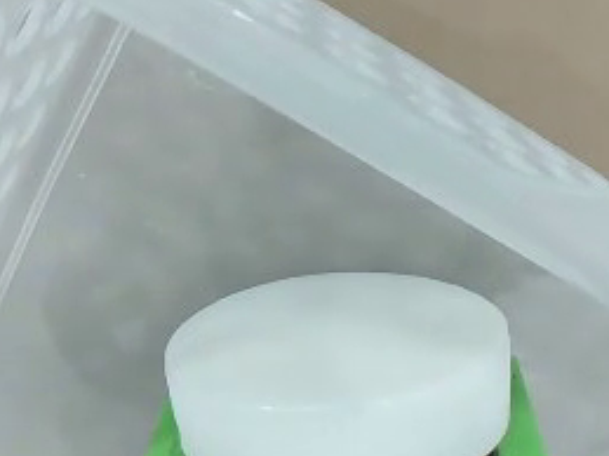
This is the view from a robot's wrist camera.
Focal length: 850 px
Let me know the depth of point (x=494, y=386). Answer: 121 mm
Depth reading at point (x=494, y=226)? Answer: 69 mm
Point (x=494, y=226) from point (x=215, y=132), distance? Answer: 83 mm
Measure point (x=494, y=386) to point (x=62, y=55), straight line. Answer: 82 mm
How far into the scene is point (x=473, y=69), counting from the camera? Answer: 138 mm
Please report the distance between the lens and point (x=560, y=262). Answer: 71 mm
Tell me how far into the scene point (x=215, y=132) sits, measured from the camera. Answer: 144 mm
